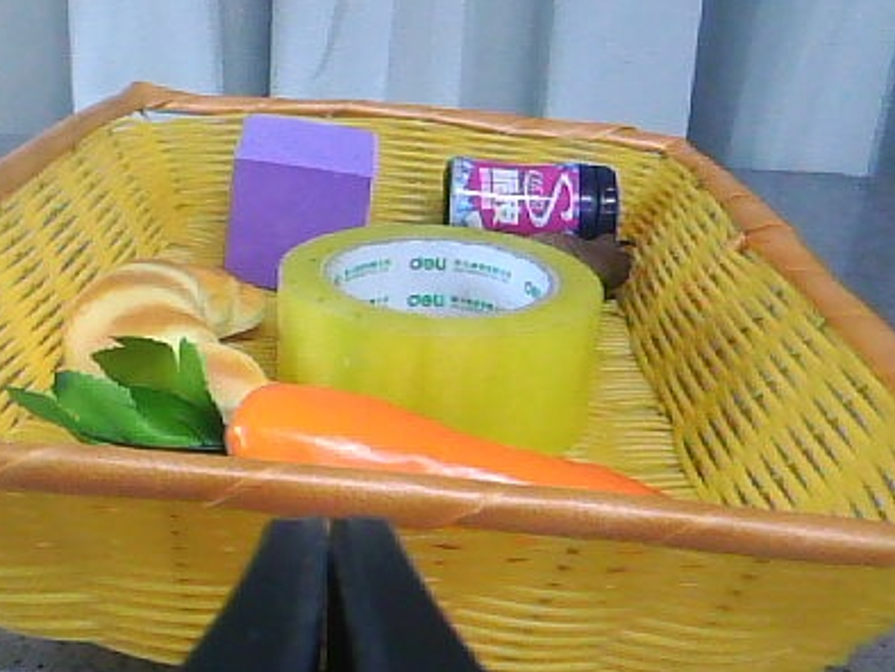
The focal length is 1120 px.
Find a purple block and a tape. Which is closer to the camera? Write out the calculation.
Purple block: at (300, 171), depth: about 46.6 cm
Tape: at (466, 325), depth: about 34.0 cm
Depths: 34.0 < 46.6
Closer: tape
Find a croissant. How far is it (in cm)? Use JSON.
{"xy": [155, 298], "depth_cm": 37.5}
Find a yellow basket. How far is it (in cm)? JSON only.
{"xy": [841, 496], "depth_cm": 28.5}
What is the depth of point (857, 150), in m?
0.750
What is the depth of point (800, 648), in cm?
24.8
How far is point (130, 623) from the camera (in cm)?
25.9
